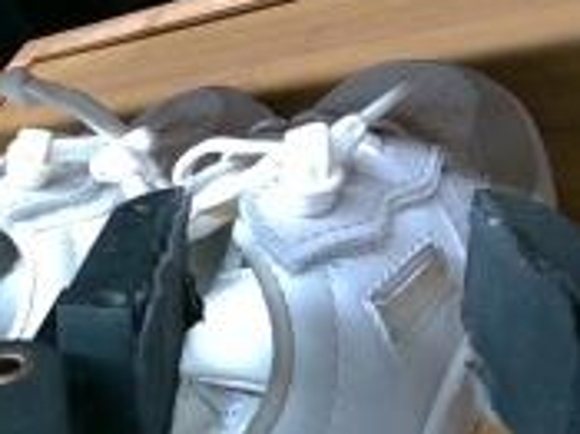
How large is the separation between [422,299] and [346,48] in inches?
6.90

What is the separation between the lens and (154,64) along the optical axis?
331 millimetres

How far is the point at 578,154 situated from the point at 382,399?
0.103 m

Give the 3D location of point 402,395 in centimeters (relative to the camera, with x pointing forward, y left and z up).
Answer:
(11.8, -1.8, -2.9)

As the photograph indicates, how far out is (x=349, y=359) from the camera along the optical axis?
113 mm

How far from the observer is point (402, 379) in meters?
0.119

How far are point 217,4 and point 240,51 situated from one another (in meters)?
0.045

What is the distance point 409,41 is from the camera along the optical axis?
10.05 inches

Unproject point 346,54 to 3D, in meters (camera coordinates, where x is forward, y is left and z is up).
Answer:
(0.266, -0.021, 0.060)

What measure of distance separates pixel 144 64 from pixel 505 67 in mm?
178

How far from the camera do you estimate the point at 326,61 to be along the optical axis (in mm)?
270

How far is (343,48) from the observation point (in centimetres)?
27.0

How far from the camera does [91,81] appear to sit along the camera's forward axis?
1.149ft

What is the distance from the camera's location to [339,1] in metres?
0.294

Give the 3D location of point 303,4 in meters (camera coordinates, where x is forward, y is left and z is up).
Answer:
(0.306, -0.005, 0.091)

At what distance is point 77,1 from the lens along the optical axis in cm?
144.5
